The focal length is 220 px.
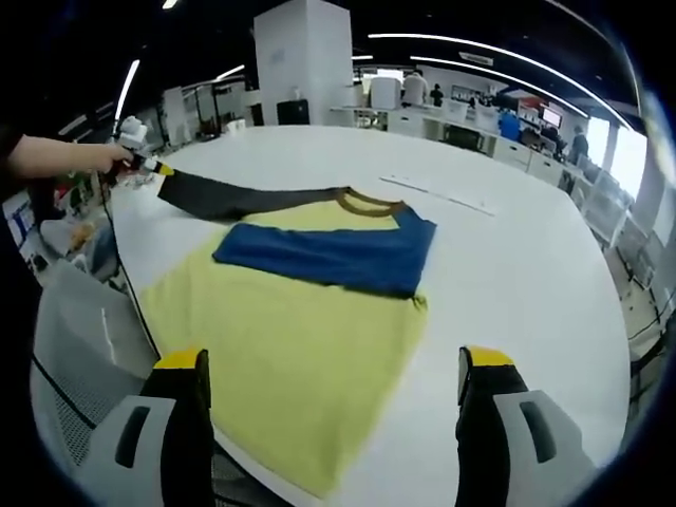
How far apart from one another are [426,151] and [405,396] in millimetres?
823

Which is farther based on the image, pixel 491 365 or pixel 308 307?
pixel 308 307

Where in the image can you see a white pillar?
(306, 64)

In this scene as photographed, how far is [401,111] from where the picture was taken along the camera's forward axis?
1937mm

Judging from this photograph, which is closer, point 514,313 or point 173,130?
point 514,313

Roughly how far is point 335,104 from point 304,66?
2.254ft

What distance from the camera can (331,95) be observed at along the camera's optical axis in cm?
250.0

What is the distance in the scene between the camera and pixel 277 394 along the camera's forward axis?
0.178 meters

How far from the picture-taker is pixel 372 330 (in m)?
0.229

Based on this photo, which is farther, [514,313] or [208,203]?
[208,203]

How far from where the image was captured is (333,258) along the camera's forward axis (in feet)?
1.011

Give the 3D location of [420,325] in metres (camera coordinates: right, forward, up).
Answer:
(0.097, 0.226, -0.079)

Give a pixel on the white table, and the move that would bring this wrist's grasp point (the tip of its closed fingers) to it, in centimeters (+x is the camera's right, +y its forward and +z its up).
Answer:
[507,264], offset (27.4, 15.9, 3.9)

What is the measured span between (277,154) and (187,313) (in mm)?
660

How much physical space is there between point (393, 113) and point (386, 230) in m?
2.255

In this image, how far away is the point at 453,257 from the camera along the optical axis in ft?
1.008

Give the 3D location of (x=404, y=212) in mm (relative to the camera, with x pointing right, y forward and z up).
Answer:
(128, 389, 76)

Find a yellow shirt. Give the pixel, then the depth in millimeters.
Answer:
(306, 349), 215 millimeters

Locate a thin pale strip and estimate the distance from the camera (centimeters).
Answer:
(438, 194), 46.0 centimeters

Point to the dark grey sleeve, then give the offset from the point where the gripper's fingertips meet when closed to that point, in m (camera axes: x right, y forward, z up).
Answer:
(238,199), offset (-0.220, 0.321, 0.176)

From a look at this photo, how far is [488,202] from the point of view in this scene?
0.439 metres

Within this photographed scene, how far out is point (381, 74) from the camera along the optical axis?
152.52 inches
